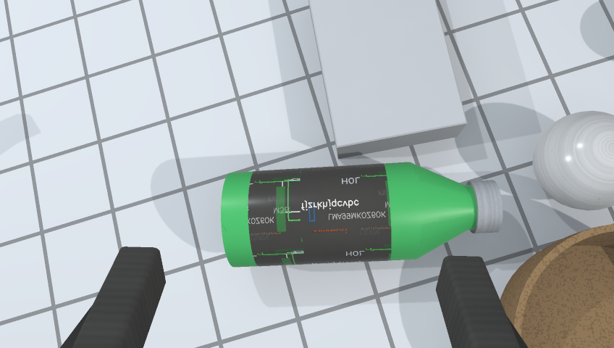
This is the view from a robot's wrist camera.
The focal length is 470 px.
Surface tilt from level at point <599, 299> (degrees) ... 0°
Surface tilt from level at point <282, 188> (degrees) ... 27°
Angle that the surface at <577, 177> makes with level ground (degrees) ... 49°
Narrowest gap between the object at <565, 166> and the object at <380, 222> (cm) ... 2.7 centimeters
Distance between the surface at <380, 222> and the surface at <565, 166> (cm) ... 10.5 centimeters
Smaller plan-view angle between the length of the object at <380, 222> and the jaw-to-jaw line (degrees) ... 4°
